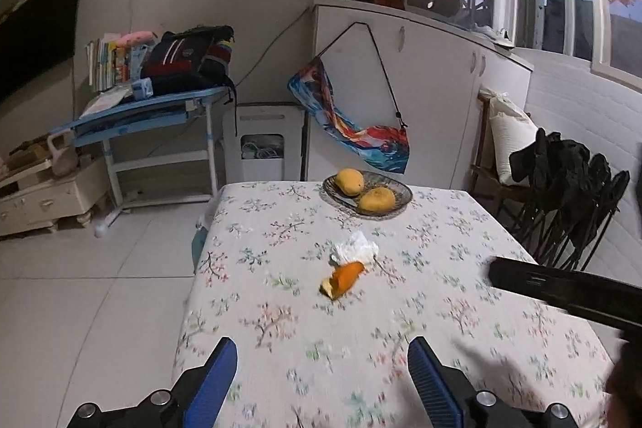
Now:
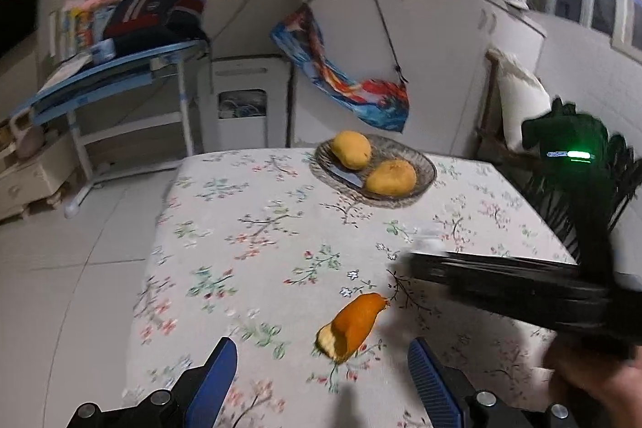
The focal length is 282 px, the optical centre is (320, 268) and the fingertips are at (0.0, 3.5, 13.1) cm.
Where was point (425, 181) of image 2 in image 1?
[402, 202]
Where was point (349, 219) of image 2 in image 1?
[345, 226]
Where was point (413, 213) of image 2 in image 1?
[392, 223]
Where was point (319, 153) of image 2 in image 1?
[326, 184]
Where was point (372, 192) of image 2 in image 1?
[362, 209]
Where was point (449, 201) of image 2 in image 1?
[422, 216]
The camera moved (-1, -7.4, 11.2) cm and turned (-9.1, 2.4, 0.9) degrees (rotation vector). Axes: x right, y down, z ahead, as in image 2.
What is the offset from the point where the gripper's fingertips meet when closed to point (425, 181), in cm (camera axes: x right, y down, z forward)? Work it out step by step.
Same point in image 1: (402, 202)
Lens distortion: too large to triangulate
Depth by eye ≈ 30.2 cm
Right of the camera ≈ 12.3 cm
Down from the camera ≈ -10.2 cm
From the fingertips = (right, down, depth) − fingertips = (12.3, -10.2, 30.2) − (0.0, 3.5, 13.1) = (12.3, -13.7, 17.1) cm
Between the fingers? no
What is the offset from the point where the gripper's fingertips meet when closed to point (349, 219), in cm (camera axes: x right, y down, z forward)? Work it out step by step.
Same point in image 1: (345, 226)
Lens distortion: small
Corrected for the turn = (345, 226) rotated by (9.1, -2.4, -0.9) degrees = (333, 179)
Shift in y = 179 − 219 = -40 px
Pixels from centre = 179 − 268 = -89 px
Depth = (focal length × move down − pixels from centre × move ahead) ÷ shift = (282 × (-7.4) − (-89) × 11.2) ÷ (-40) = (-2086.8 − (-996.8)) ÷ (-40) = -1090 ÷ (-40) = 27.2 cm
Right of the camera = (x − centre x) × depth ÷ focal length = (349 − 320) × 27.2 ÷ 282 = 2.8 cm
Down from the camera = (y − centre y) × depth ÷ focal length = (219 − 268) × 27.2 ÷ 282 = -4.7 cm
From the fingertips = (right, down, depth) − fingertips = (2.8, -4.7, 27.2) − (0.0, 3.5, 13.1) = (2.8, -8.2, 14.1) cm
Between the fingers? no
